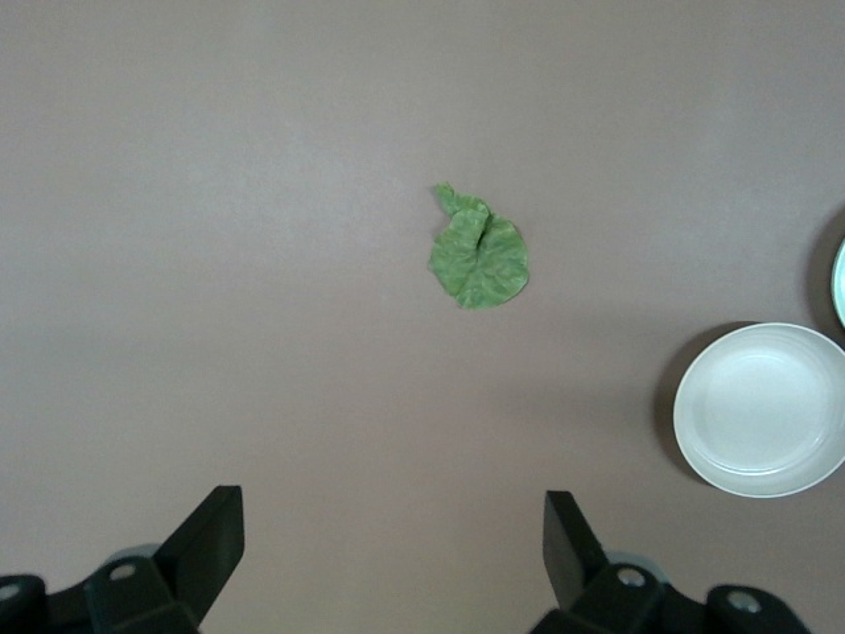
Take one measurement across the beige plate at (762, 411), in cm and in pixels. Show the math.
Physical size ≈ 19.7 cm
Edges: (758, 324), (758, 497)
Size in the image = 497 - 324 = 173 px
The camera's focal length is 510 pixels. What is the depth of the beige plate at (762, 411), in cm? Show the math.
Depth = focal length · physical size / size in the image = 510 · 19.7 / 173 = 58.1 cm
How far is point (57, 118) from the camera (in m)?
0.601
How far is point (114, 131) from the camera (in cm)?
59.8
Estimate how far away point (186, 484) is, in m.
0.653
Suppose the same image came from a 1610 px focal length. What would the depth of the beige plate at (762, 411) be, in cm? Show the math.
Depth = focal length · physical size / size in the image = 1610 · 19.7 / 173 = 183.3 cm
